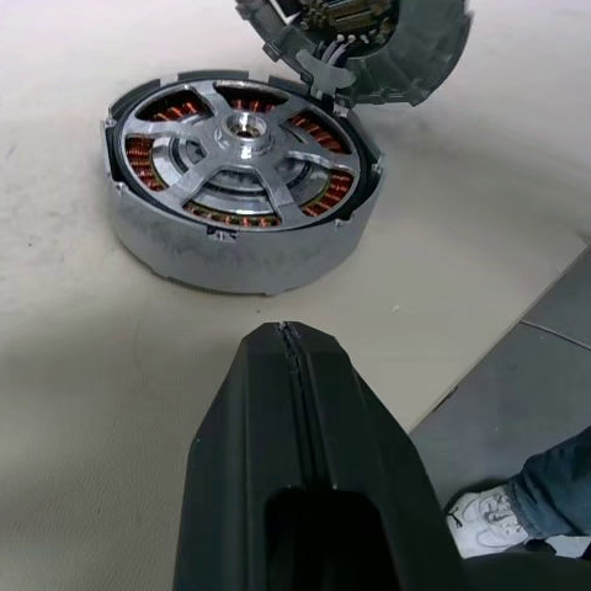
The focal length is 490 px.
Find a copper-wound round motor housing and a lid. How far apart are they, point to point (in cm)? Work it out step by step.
Copper-wound round motor housing: pixel (245, 193), depth ≈ 15.5 cm
Lid: pixel (379, 52), depth ≈ 16.2 cm
Difference in the image plane ≈ 6.7 cm
Depth difference = 16.2 - 15.5 = 0.7 cm
Straight-line distance = √(difference in the image plane² + depth difference²) = √(6.7² + 0.7²) = 6.7 cm
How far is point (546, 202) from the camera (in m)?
0.21
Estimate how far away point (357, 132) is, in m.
0.18
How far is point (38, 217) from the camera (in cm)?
17.1
